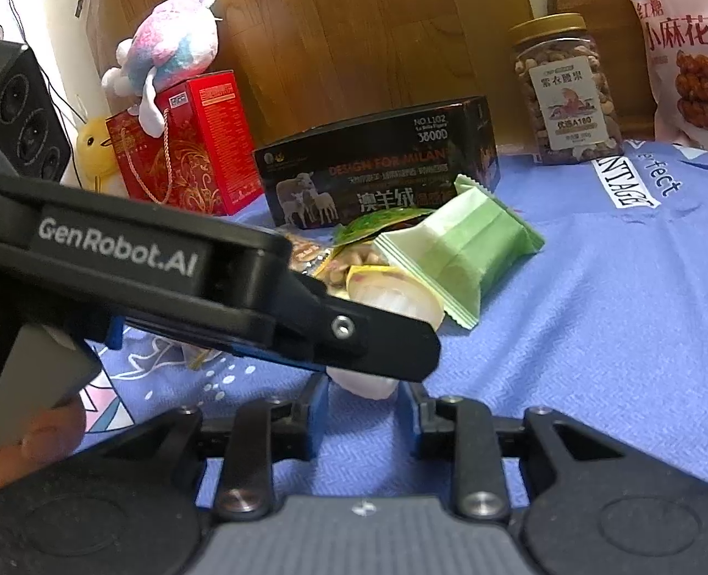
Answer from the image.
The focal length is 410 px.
Check whether the camera can see a red box. True or false?
Answer:
True.
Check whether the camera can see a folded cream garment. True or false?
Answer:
False.
